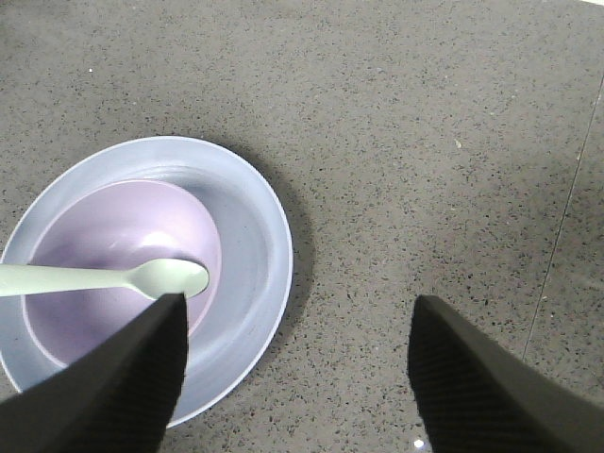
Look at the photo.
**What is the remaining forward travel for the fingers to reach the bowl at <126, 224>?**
about 23.2 cm

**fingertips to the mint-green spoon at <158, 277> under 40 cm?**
yes

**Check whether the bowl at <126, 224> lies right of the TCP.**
no

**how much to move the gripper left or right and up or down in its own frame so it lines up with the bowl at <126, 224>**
left: 13.2 cm; down: 6.6 cm

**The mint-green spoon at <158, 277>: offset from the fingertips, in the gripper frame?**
left: 10.1 cm; down: 9.3 cm; forward: 19.7 cm

